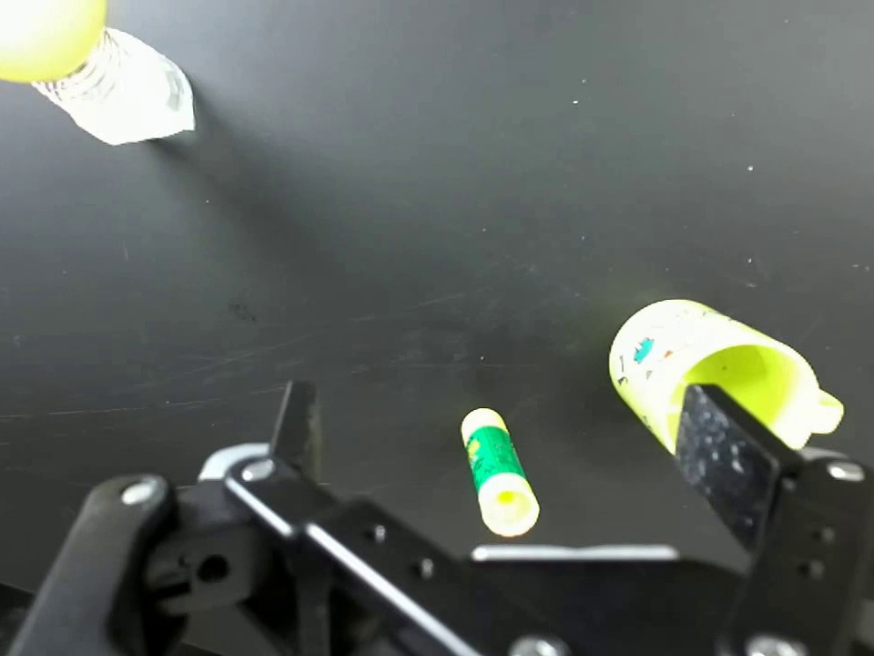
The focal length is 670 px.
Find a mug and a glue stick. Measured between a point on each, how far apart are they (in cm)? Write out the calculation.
Mug: at (653, 351), depth ≈ 40.1 cm
Glue stick: at (493, 456), depth ≈ 40.2 cm
Difference across the image ≈ 11.5 cm
Depth difference = 40.2 - 40.1 = 0.1 cm
Total distance = sqrt(difference across the image^2 + depth difference^2) = sqrt(11.5^2 + 0.1^2) = 11.5 cm
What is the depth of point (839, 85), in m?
0.411
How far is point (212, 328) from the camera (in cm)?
46.1
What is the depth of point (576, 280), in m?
0.448
